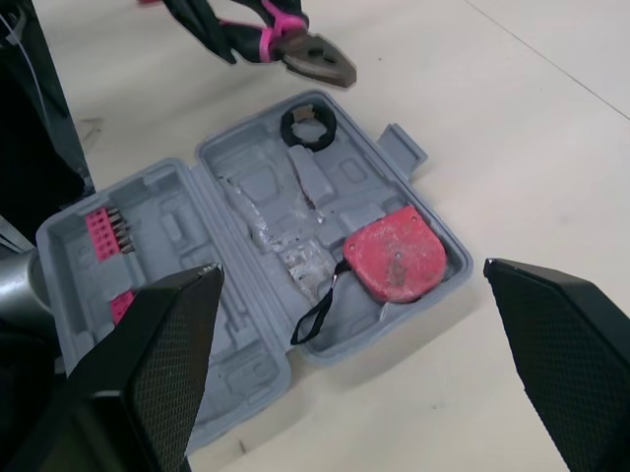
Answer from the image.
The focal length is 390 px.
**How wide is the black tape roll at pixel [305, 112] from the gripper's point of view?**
Best guess: 0.045 m.

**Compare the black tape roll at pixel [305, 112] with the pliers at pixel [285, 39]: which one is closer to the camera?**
The pliers is the nearer one.

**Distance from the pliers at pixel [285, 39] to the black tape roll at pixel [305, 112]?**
Roughly 0.075 m in a straight line.

